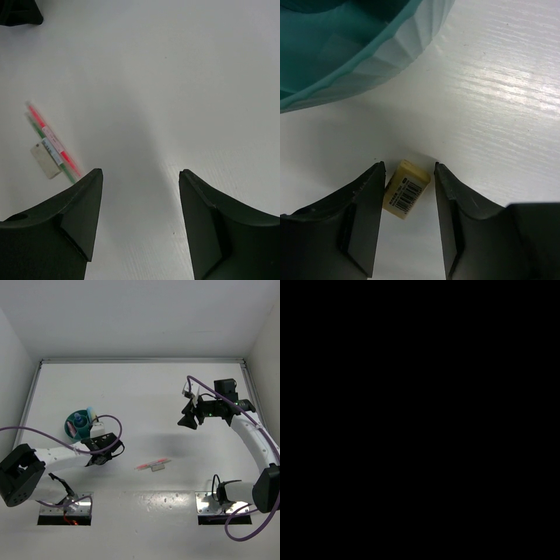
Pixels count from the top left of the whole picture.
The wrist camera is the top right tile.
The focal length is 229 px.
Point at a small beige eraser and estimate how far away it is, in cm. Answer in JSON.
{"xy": [405, 190], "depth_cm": 14.0}
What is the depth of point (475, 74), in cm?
13.7
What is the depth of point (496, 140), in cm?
14.5
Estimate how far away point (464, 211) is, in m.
0.070
